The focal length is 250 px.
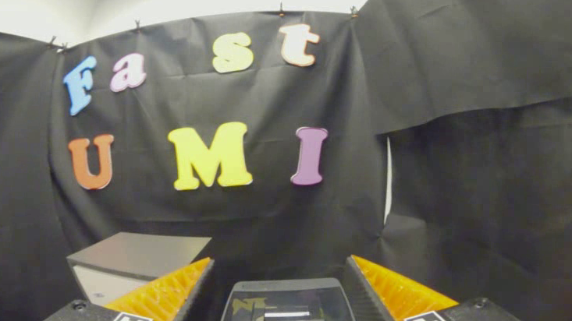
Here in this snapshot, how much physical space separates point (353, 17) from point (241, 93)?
0.724 meters

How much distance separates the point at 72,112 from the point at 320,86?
1.289 meters

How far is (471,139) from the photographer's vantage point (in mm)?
552

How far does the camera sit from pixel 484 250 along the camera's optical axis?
1.662ft

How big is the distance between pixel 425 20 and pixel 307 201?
3.134 ft

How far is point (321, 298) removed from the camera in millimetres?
661

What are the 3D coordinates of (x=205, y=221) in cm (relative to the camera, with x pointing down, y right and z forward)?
(31.6, -36.2, 106.3)

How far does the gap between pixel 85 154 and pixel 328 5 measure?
1.523m

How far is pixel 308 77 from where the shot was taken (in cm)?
107.4

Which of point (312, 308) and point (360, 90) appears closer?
point (312, 308)

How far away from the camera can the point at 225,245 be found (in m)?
1.083

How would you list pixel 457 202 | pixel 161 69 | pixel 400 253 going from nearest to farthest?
1. pixel 457 202
2. pixel 400 253
3. pixel 161 69

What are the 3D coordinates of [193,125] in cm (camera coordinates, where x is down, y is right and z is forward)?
(-17.2, -39.7, 101.8)

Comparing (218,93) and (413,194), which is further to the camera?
(218,93)

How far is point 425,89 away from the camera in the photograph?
65.1 centimetres

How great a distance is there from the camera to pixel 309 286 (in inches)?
27.56

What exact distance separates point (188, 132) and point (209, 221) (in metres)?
0.461

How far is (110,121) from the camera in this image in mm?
974

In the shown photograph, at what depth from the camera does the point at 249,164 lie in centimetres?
105.9

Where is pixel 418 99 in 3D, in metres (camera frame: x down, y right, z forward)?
(-0.225, 0.423, 0.700)

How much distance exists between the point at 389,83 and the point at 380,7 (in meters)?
0.379

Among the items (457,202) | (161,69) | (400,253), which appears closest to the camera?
(457,202)

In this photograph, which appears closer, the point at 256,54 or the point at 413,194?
the point at 413,194
